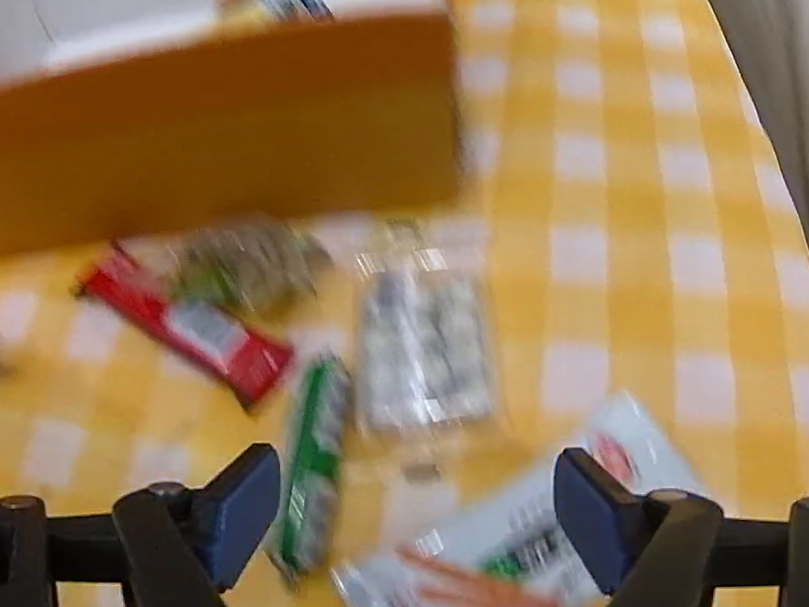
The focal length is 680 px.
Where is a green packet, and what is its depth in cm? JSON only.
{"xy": [318, 457], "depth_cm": 24.4}
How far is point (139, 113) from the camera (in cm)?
25.3
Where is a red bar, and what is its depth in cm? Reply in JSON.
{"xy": [193, 325], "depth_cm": 27.8}
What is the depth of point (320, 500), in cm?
24.3
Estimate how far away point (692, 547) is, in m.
0.08
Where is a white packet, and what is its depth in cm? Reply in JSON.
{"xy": [502, 548], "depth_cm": 22.7}
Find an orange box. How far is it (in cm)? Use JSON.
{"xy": [175, 141], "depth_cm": 26.8}
